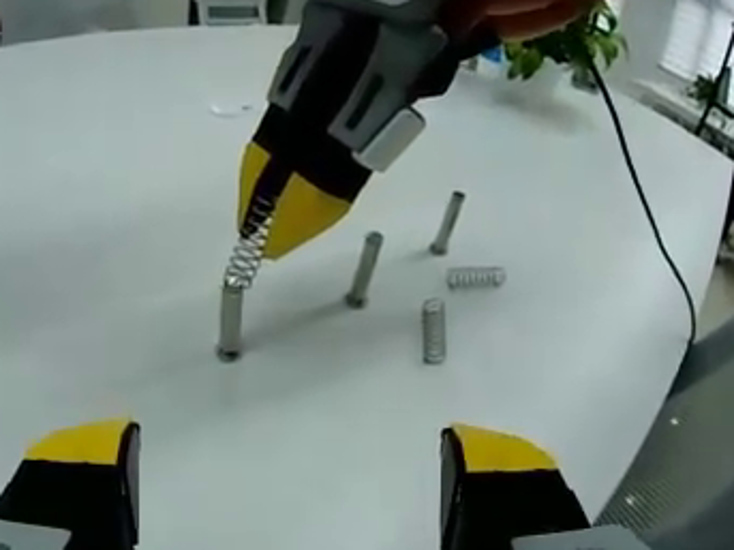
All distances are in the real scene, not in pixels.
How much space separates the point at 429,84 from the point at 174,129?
1.320 feet

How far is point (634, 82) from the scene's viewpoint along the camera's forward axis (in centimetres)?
291.7

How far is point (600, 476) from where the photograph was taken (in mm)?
249

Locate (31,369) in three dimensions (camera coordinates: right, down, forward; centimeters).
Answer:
(-19.3, 6.2, 20.9)

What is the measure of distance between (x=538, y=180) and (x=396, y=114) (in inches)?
18.64

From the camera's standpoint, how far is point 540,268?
41.6 cm

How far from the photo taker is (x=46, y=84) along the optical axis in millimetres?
531

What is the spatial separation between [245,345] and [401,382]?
10.0cm

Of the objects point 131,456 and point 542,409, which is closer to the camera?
point 131,456

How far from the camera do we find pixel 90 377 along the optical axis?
22.2cm

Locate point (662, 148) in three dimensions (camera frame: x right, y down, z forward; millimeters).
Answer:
(839, -315, 1034)

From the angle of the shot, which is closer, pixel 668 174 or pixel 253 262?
pixel 253 262

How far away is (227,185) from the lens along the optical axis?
411 mm

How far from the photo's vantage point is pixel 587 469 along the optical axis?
25.1 centimetres

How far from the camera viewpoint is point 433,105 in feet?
2.468

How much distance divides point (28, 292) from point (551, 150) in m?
0.753

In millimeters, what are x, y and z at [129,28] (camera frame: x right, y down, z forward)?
(-689, -724, 1059)

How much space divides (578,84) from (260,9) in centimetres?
235.3

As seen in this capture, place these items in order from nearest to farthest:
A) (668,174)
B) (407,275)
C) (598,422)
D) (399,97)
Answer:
(399,97), (598,422), (407,275), (668,174)

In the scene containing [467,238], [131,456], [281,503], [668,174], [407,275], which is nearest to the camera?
[131,456]

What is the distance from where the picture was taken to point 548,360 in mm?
323

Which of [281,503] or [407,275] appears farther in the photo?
[407,275]

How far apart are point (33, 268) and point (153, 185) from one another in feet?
0.489
